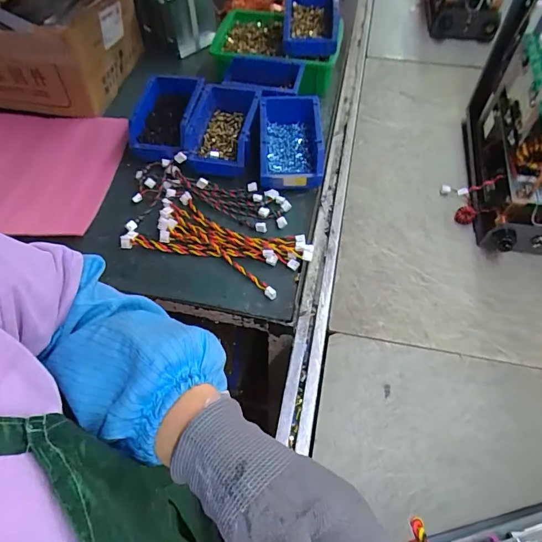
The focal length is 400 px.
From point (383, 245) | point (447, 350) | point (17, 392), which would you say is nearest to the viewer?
point (17, 392)

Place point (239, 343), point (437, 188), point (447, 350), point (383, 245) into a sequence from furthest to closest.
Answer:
point (239, 343), point (437, 188), point (383, 245), point (447, 350)

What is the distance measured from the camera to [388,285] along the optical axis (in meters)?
0.582

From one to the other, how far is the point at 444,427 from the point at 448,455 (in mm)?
30

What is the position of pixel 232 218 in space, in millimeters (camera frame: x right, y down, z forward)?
(-61, -83, 635)

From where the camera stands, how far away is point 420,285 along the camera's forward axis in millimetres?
580

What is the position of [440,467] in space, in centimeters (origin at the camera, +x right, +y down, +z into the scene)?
(19.0, 22.0, 44.6)

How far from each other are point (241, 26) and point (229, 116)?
331 mm

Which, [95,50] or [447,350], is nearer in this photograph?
[447,350]

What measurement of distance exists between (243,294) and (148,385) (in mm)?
324

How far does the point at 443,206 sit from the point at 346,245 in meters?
0.183

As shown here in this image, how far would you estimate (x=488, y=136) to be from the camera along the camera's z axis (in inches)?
26.48

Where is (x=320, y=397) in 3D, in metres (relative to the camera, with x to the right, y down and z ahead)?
(0.061, 0.156, 0.492)

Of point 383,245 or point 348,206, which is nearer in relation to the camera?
point 383,245

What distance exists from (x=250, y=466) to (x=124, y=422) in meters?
0.089

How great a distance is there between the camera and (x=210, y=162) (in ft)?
2.185

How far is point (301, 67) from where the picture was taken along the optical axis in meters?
0.768

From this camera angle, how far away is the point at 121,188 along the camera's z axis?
2.218 ft

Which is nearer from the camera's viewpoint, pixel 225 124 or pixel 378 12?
pixel 225 124

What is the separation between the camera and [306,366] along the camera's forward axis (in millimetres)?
525

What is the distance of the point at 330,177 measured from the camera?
72.1cm

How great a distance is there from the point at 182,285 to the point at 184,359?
310mm

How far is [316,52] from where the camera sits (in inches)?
31.16
